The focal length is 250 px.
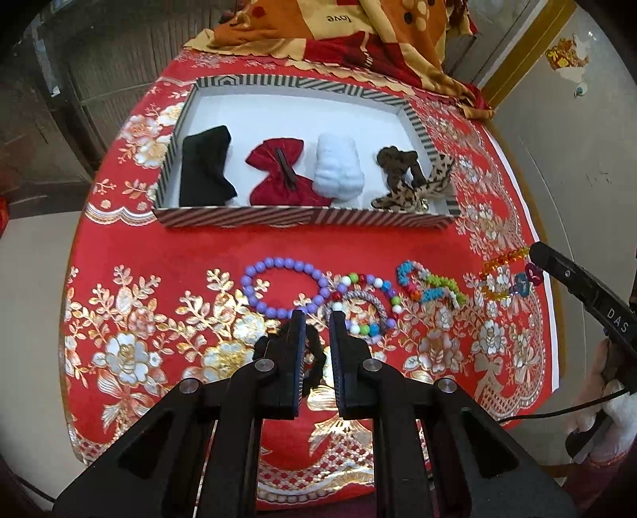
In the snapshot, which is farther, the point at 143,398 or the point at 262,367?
the point at 143,398

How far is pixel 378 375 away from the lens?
0.240 ft

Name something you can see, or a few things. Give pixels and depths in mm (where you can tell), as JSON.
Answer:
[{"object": "black scrunchie", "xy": [318, 360], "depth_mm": 202}, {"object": "multicoloured bead bracelet", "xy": [370, 306]}, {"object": "white scrunchie", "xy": [338, 172], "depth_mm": 226}, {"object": "purple bead bracelet", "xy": [286, 287]}, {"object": "leopard bow", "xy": [417, 191], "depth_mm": 268}, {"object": "red bow", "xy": [278, 172], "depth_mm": 237}]

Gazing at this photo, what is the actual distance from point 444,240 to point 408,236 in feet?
0.196

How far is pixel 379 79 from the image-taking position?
0.395 metres

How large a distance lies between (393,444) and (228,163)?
0.907 ft

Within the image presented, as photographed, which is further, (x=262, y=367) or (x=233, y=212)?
(x=233, y=212)

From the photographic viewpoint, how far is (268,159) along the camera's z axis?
0.245 m

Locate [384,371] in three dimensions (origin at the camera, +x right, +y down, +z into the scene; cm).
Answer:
(2.3, 3.7, 7.5)

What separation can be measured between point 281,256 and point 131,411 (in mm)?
214

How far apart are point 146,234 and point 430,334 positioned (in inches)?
12.34

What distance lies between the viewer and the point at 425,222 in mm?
259

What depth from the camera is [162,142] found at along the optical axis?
0.239 metres

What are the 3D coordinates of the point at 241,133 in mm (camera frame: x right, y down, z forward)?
(-91, -157, 264)

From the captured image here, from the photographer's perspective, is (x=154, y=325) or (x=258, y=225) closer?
(x=154, y=325)

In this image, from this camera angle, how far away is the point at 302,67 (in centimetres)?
35.1

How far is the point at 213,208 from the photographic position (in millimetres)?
187

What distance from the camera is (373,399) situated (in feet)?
0.223
